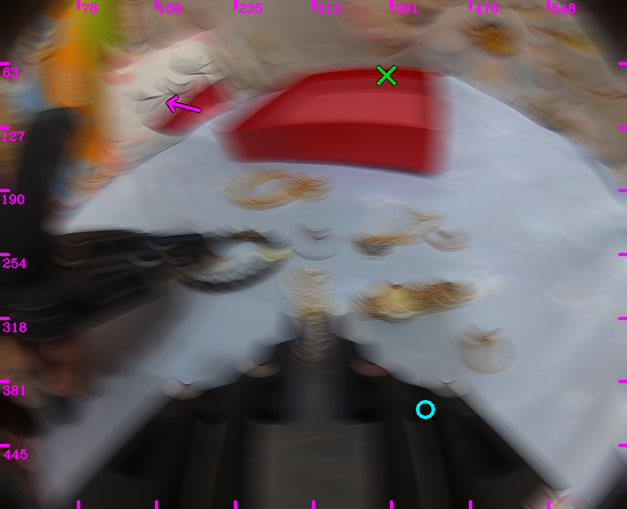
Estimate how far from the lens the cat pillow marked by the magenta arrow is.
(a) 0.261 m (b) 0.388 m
b
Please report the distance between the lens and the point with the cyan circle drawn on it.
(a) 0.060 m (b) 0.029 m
a
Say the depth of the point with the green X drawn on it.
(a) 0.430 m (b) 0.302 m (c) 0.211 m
b
